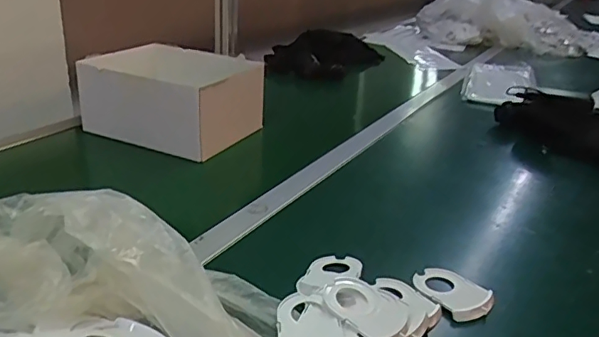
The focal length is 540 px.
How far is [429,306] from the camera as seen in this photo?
0.510 m

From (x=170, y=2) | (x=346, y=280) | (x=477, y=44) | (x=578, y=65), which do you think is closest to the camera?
(x=346, y=280)

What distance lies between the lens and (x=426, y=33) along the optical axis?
1.613 metres

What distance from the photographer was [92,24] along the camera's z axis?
48.33 inches

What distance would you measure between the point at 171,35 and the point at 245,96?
46.9 cm

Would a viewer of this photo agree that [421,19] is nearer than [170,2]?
No

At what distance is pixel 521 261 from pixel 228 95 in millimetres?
469

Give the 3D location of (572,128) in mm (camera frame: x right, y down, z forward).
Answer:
(427, -63, 843)

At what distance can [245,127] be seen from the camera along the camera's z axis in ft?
2.881

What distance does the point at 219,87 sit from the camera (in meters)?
0.791

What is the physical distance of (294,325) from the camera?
0.464 meters

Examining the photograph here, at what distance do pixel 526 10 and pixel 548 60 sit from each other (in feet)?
0.572

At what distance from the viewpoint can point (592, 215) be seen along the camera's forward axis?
2.313 feet

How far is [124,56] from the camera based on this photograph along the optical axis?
33.51 inches

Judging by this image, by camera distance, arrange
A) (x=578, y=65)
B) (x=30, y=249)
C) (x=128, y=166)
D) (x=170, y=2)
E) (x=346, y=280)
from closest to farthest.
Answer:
(x=30, y=249) → (x=346, y=280) → (x=128, y=166) → (x=170, y=2) → (x=578, y=65)

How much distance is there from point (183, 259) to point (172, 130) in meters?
0.419

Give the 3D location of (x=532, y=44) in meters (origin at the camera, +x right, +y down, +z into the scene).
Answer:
(0.654, -0.348, 1.514)

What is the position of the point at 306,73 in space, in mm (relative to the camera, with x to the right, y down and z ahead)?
(17, -216, 1228)

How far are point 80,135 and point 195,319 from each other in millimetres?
563

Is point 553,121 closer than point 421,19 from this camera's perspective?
Yes

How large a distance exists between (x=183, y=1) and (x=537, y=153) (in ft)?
2.638

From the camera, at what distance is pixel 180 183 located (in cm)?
82.3

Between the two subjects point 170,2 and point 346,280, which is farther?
point 170,2
